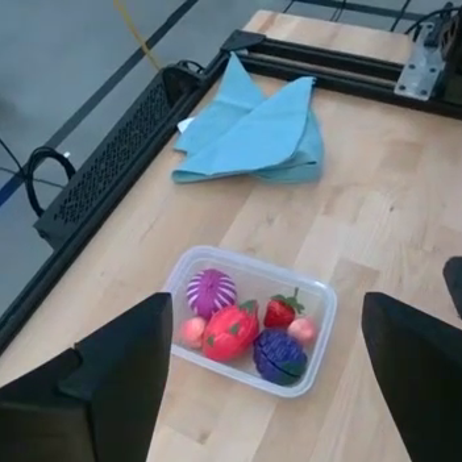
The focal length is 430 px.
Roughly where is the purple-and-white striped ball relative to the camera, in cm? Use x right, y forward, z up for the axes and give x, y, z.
[-2.4, 44.9, -5.4]
